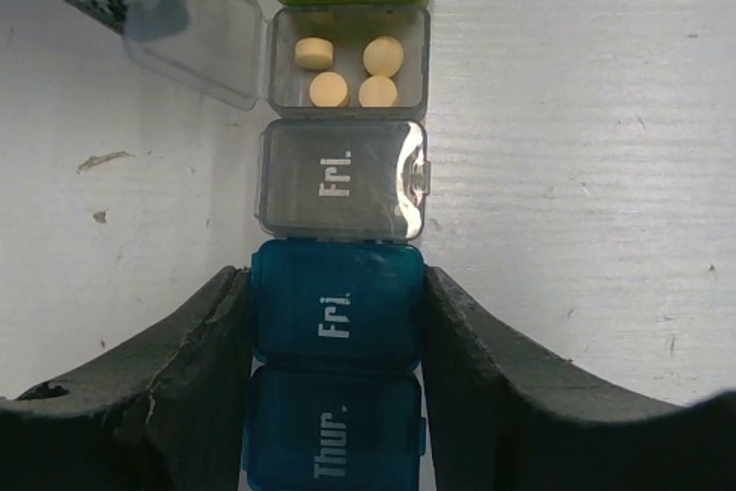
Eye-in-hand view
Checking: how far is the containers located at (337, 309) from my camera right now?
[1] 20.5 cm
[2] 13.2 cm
2
